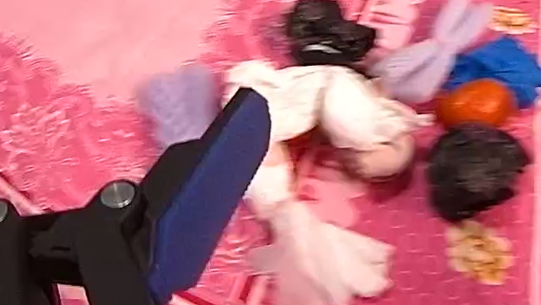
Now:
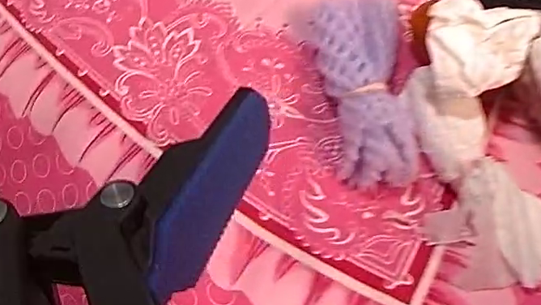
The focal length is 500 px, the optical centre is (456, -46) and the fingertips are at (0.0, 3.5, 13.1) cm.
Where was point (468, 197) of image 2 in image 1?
[278, 233]
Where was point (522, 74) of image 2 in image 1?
[317, 123]
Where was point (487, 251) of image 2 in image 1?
[299, 278]
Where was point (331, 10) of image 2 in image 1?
[161, 84]
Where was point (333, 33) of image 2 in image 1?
[159, 104]
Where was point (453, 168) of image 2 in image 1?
[264, 209]
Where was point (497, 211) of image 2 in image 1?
[303, 244]
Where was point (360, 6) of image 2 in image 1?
[184, 78]
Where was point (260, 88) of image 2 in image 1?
[115, 155]
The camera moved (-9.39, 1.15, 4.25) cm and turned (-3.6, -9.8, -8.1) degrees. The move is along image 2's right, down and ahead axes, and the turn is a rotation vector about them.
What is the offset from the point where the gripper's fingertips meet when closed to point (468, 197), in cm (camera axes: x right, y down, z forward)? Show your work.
Match in image 1: (278, 233)
Lens distortion: too large to triangulate
Depth ≈ 25.2 cm
Right of the camera ≈ 0.7 cm
Down from the camera ≈ 13.4 cm
From the fingertips = (right, down, depth) − fingertips = (0.7, 13.4, 25.2) − (0.0, 3.5, 13.1) = (0.7, 9.9, 12.1) cm
Between the fingers? no
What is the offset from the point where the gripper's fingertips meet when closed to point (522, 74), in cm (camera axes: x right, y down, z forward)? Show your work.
Match in image 1: (317, 123)
Lens distortion: too large to triangulate
Depth ≈ 30.2 cm
Right of the camera ≈ 4.1 cm
Down from the camera ≈ 7.4 cm
From the fingertips = (right, down, depth) − fingertips = (4.1, 7.4, 30.2) − (0.0, 3.5, 13.1) = (4.1, 3.9, 17.1) cm
Between the fingers? no
